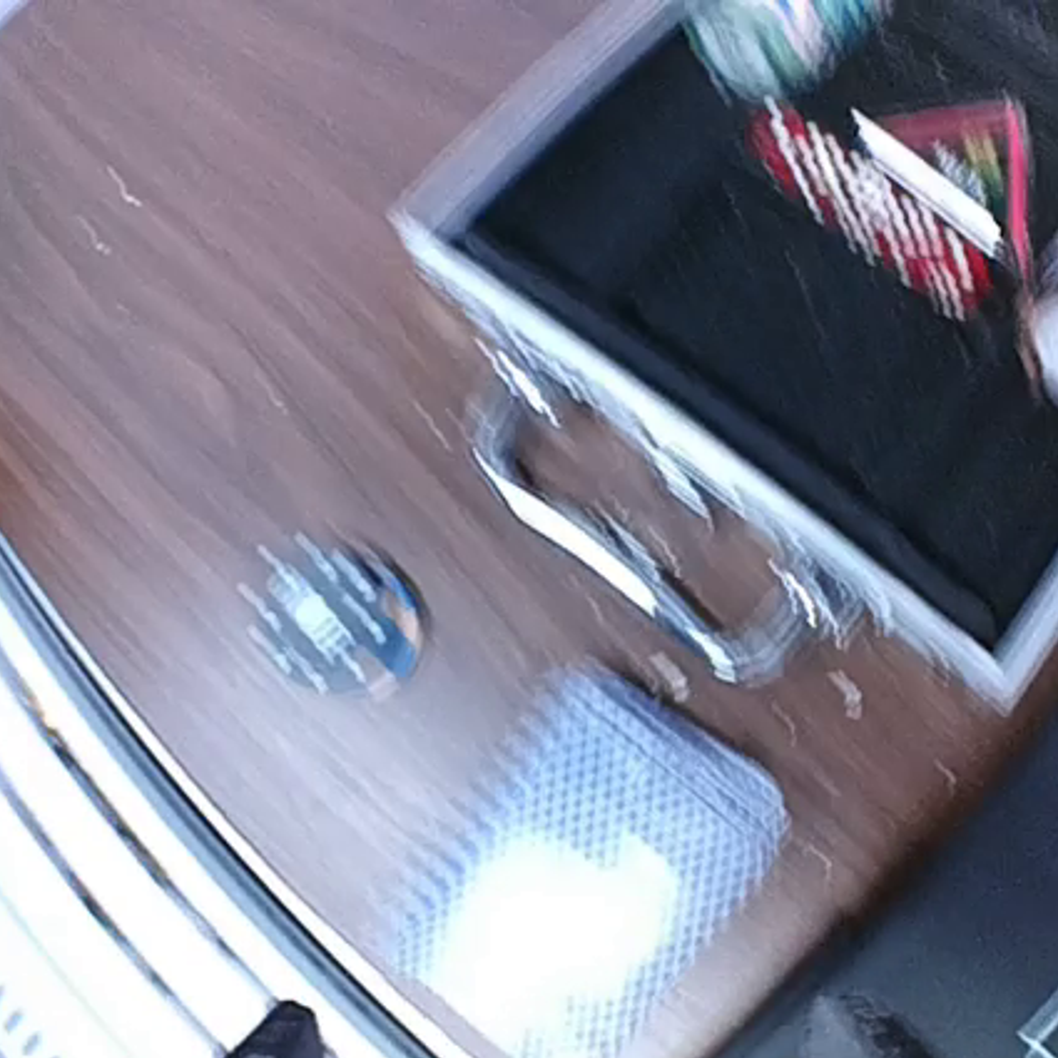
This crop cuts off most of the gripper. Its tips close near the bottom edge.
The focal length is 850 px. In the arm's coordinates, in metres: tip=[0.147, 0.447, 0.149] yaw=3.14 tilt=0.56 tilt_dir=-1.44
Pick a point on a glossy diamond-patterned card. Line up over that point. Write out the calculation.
Glossy diamond-patterned card: pixel (626, 832)
Going straight down, the gripper lands at: (606, 880)
Gap right in the image ≈ 0.005 m
Gap up in the image ≈ 0.011 m
Image right, in the arm's axes = (cos(yaw), sin(yaw)) = (cos(3.14), sin(3.14)) = (-1.000, 0.002)
Image up, in the arm's axes = (-sin(yaw), cos(yaw)) = (-0.002, -1.000)
Move = gap right · image right + gap up · image up = 0.005 · (-1.000, 0.002) + 0.011 · (-0.002, -1.000) = (-0.005, -0.011) m
Target = tip + move = (0.147, 0.447) + (-0.005, -0.011) = (0.142, 0.436) m
Distance to move = √((-0.005)² + (-0.011)²) = 0.012 m
Lined up to begin with (within 0.02 m)? 0.012 < 0.02, so yes
